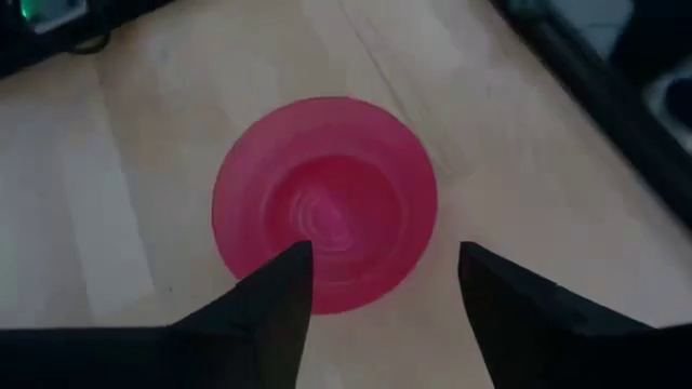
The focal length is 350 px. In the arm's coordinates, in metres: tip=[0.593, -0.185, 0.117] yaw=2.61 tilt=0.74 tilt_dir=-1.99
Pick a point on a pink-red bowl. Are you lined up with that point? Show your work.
Pink-red bowl: pixel (323, 203)
Going straight down, the gripper lands at: (384, 290)
Gap right in the picture ≈ -0.036 m
Gap up in the picture ≈ 0.053 m
Picture right, in the arm's axes = (cos(yaw), sin(yaw)) = (cos(2.61), sin(2.61)) = (-0.862, 0.507)
Picture up, in the arm's axes = (-sin(yaw), cos(yaw)) = (-0.507, -0.862)
Move = gap right * picture right + gap up * picture up = -0.036 * (-0.862, 0.507) + 0.053 * (-0.507, -0.862) = (0.004, -0.064) m
Goal = tip + move = (0.593, -0.185) + (0.004, -0.064) = (0.597, -0.249) m
Distance to move = sqrt(0.004^2 + (-0.064)^2) = 0.064 m
Lined up (within 0.02 m)? 0.064 >= 0.02, so no
